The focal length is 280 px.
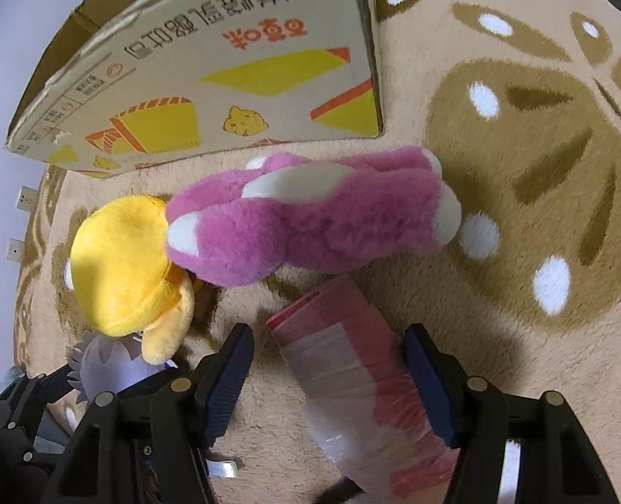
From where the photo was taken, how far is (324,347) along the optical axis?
0.361 ft

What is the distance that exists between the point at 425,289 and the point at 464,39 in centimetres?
16.0

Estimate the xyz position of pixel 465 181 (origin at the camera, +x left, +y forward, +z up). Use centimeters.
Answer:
(-7.4, 11.8, 3.4)

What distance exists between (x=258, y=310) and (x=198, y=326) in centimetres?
4.1

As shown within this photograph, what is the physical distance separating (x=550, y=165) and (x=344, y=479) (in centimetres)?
20.3

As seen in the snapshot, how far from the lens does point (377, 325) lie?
0.362ft

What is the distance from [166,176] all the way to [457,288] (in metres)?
0.190

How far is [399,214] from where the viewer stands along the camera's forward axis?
7.6 centimetres

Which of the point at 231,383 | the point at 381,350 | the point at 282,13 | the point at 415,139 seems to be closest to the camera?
the point at 282,13

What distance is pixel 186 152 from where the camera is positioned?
15.7cm

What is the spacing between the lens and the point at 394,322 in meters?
0.121

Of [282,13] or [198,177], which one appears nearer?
[282,13]

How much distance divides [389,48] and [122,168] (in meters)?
0.206

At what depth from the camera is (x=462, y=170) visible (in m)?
0.119

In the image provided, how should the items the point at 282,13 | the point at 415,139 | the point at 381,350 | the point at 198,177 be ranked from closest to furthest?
the point at 282,13, the point at 381,350, the point at 415,139, the point at 198,177

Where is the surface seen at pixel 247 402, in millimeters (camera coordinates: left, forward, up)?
(35, 134, -81)

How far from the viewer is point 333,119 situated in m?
0.119

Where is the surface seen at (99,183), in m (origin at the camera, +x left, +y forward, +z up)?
(0.194, 0.201, 0.062)

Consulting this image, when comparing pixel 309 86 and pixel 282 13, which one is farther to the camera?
pixel 309 86

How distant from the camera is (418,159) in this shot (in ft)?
0.336

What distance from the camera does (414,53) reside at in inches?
5.14

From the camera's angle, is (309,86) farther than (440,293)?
No

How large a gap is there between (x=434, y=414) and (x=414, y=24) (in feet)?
0.696
